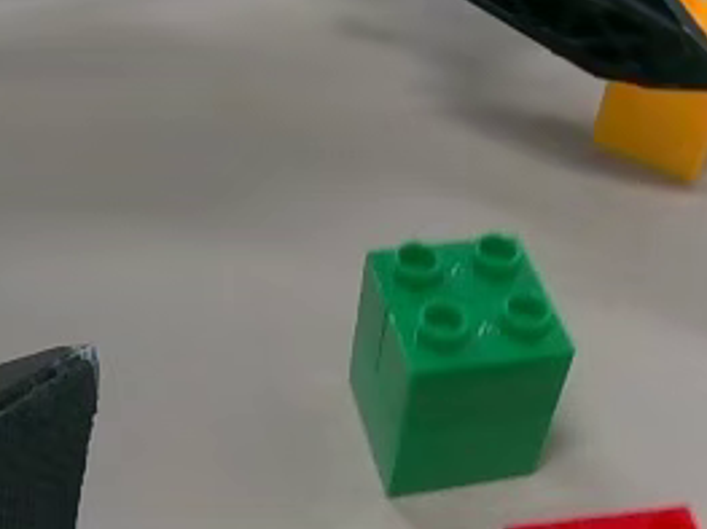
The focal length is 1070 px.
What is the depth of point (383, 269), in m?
0.191
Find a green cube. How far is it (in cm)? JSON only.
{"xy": [461, 355], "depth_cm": 17.7}
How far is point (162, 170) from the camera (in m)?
0.260
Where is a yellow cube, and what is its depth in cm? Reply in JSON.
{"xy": [676, 119], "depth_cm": 26.6}
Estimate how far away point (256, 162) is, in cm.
26.6
